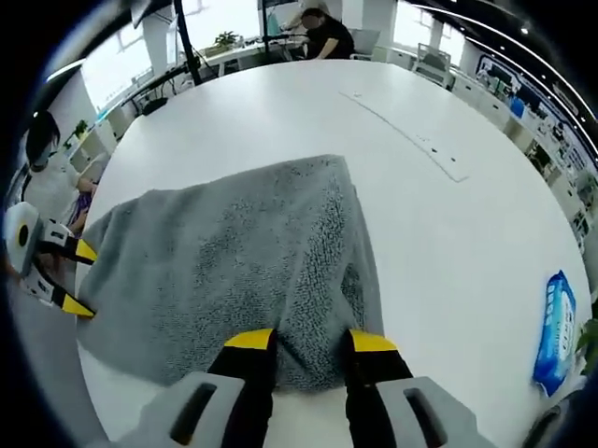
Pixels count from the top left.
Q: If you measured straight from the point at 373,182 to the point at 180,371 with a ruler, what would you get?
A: 0.242 m.
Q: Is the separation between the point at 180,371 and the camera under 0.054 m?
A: No.
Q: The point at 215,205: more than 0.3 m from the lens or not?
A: No.
